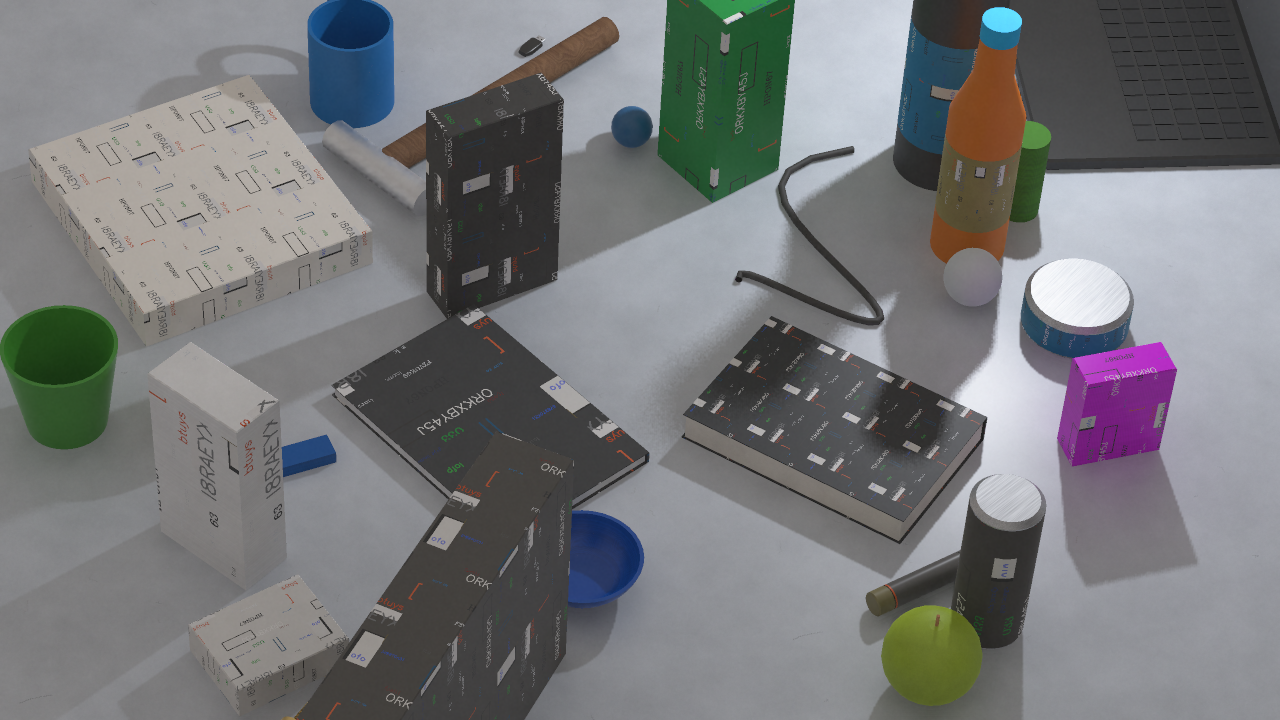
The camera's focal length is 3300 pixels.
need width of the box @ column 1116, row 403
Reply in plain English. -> About 8 centimeters across.
